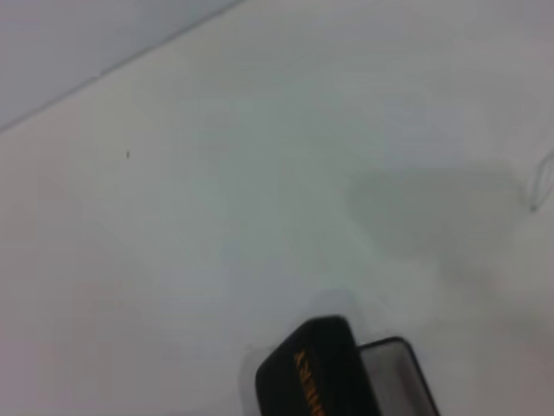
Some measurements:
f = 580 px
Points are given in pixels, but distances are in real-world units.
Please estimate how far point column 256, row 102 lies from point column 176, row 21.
0.089 meters
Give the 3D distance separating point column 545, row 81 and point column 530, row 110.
0.029 meters
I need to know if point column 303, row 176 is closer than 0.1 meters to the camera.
No
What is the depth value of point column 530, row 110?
0.381 meters
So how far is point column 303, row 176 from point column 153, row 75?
0.132 meters
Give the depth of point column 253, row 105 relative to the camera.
0.386 meters
